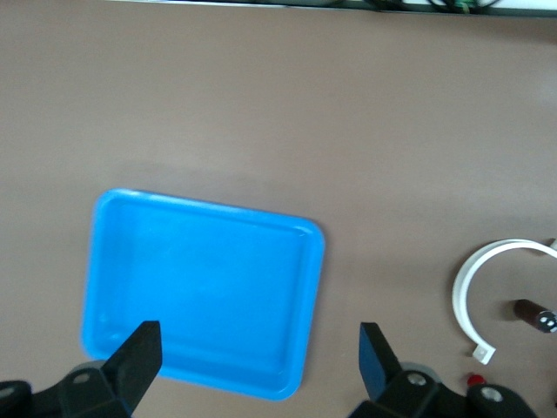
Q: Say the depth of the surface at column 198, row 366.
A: about 50.4 centimeters
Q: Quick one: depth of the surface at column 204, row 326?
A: about 51.1 centimeters
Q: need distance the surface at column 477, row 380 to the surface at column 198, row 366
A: about 40.1 centimeters
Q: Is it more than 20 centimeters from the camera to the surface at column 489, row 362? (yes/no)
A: yes
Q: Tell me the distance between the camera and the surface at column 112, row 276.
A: about 51.7 centimeters
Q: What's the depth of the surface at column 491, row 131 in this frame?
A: about 45.7 centimeters
